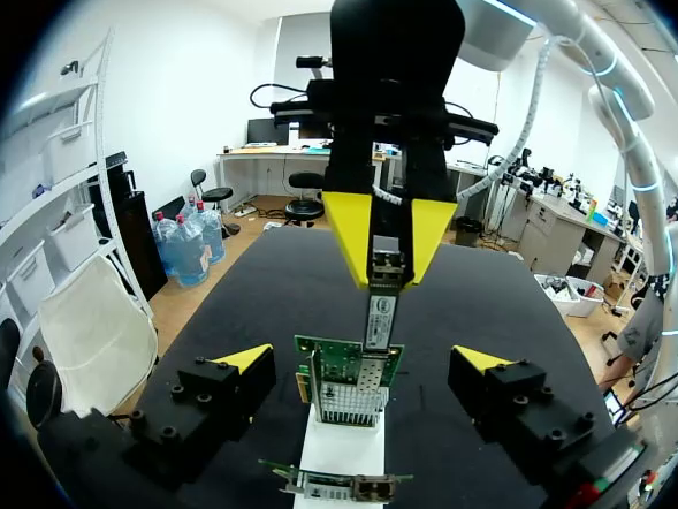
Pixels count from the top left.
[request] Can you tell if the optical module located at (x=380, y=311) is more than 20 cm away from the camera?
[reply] No.
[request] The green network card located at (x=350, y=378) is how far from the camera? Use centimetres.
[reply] Approximately 15.3 cm.
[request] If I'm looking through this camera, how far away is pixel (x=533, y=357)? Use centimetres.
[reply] 26.0 cm from the camera.
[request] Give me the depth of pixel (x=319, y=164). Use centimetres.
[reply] About 280.6 cm from the camera.
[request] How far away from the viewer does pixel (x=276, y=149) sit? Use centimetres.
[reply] It's 247.2 cm away.
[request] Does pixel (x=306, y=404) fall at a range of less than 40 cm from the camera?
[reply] Yes.
